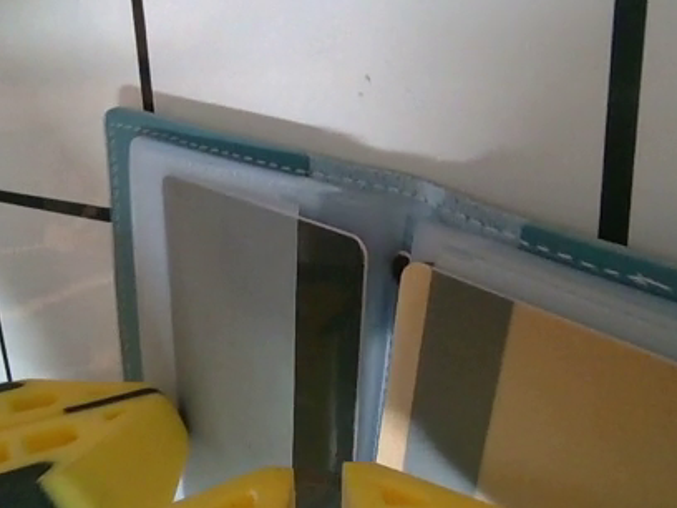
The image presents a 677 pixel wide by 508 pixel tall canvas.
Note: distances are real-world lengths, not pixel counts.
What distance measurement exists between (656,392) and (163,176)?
0.315ft

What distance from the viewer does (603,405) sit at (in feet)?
0.282

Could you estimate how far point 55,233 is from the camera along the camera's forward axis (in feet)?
0.606

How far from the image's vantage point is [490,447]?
0.098 meters

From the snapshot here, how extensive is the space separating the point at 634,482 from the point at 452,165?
0.051 m

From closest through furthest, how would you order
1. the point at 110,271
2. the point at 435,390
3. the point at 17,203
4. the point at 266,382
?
1. the point at 435,390
2. the point at 266,382
3. the point at 110,271
4. the point at 17,203

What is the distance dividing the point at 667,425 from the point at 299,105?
0.077 meters

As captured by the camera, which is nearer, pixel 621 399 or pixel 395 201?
pixel 621 399

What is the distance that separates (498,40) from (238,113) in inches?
2.16

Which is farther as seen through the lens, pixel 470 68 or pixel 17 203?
pixel 17 203

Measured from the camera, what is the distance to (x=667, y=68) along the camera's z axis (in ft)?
0.273

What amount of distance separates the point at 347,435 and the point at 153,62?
3.48 inches

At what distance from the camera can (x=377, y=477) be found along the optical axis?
0.083m

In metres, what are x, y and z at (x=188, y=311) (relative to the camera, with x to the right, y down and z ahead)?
(-0.033, 0.012, 0.141)

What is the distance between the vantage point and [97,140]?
0.160 m

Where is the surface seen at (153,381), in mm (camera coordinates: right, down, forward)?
(-46, 32, 160)

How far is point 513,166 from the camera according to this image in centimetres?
9.8

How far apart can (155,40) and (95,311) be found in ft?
0.266

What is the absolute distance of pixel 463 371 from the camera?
0.318 feet

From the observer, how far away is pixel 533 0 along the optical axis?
0.091 metres

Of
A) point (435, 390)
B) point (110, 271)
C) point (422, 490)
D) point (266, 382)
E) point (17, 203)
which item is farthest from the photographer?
point (17, 203)

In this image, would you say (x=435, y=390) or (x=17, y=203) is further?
(x=17, y=203)

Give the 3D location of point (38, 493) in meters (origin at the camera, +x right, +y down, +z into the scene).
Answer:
(-0.053, 0.042, 0.112)
